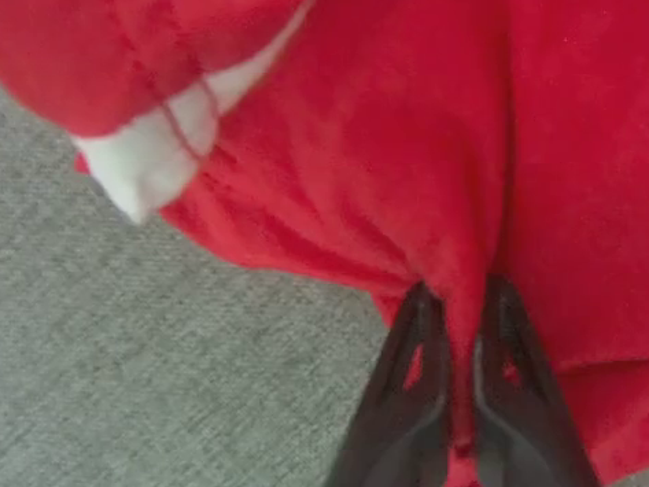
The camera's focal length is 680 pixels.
Query: camera to the surface at (24, 210) distance pls
Result: 13.8 cm.
Query: How far are the surface at (442, 148) and the surface at (589, 251) from each other?
Result: 2.8 cm.
Query: Give the depth of the surface at (320, 266) relative to the camera.
Result: 11.2 cm.
Query: Tell me how far into the scene the surface at (642, 286) sits, measured from the camera.
Result: 9.6 cm.
Query: I'd like the distance from the camera to the surface at (346, 154).
Result: 10.7 cm.
Query: Would you say the surface at (170, 292) or the surface at (442, 148) is farther from the camera?
Result: The surface at (170, 292).
Query: i need the depth for the surface at (589, 251)
Result: 9.9 cm.
